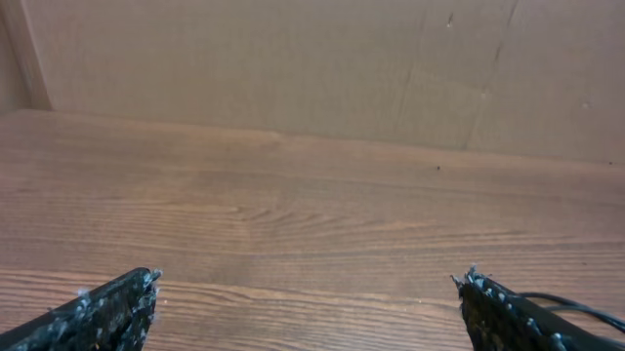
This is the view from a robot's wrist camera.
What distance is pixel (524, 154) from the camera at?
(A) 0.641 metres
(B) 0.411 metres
A

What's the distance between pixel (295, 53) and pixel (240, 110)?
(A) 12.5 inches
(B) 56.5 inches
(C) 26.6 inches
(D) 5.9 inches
D

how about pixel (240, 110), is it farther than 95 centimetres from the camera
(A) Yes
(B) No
B

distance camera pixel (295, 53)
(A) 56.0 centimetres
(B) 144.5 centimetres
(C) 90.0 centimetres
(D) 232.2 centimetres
A

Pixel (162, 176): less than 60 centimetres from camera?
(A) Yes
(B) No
A

